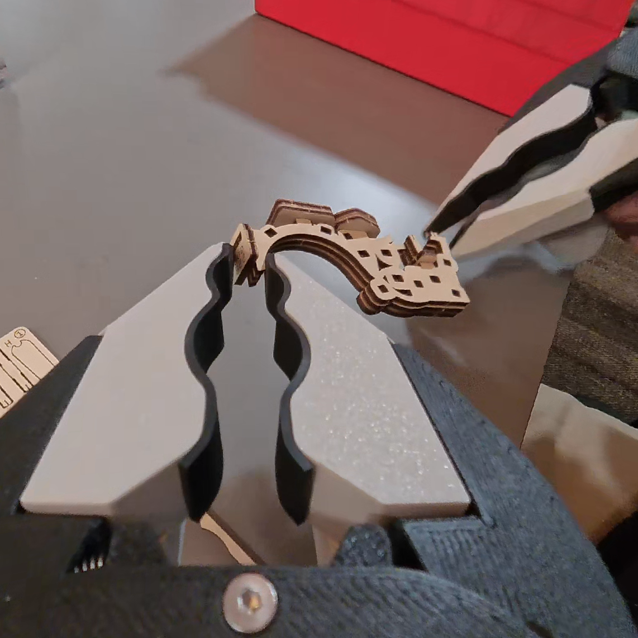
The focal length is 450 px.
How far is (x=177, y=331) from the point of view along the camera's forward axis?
9.4 centimetres

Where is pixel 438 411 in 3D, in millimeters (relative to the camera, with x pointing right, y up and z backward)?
(20, -16, -84)

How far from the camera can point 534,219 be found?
0.217 meters

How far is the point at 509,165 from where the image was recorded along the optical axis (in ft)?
0.787

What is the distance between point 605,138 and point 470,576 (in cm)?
21.7

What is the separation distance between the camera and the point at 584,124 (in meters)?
0.232

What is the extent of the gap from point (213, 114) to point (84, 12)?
17.9 cm

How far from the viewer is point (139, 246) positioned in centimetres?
23.5

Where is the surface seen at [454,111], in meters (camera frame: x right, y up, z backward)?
(0.104, 0.167, -0.368)

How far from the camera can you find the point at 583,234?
9.49 inches

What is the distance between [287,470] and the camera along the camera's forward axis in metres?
0.077

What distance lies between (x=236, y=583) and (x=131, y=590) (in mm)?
12

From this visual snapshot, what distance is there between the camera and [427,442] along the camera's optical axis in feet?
0.255

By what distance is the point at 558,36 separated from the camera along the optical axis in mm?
317

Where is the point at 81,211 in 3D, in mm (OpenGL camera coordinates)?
(-137, 62, -239)

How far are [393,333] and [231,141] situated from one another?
173mm
